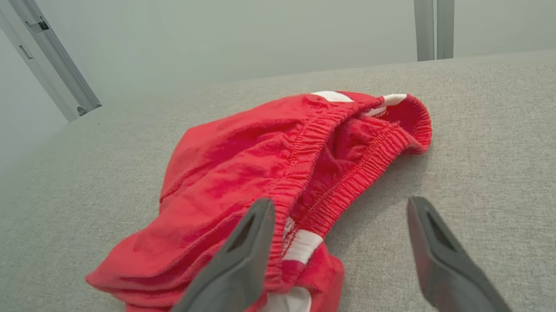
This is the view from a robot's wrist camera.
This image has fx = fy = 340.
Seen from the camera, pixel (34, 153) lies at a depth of 536 millimeters.
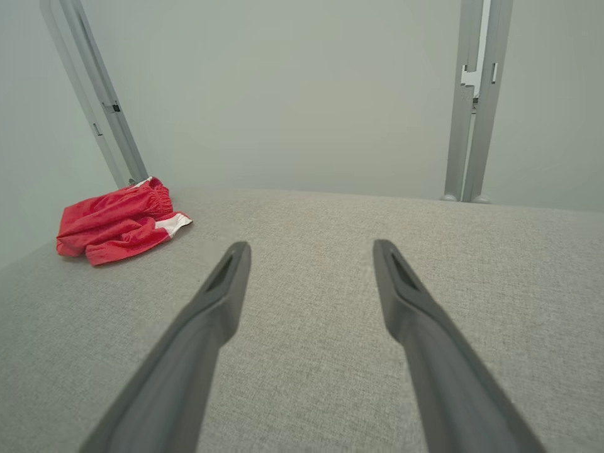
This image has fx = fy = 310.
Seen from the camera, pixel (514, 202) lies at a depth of 651 millimeters.
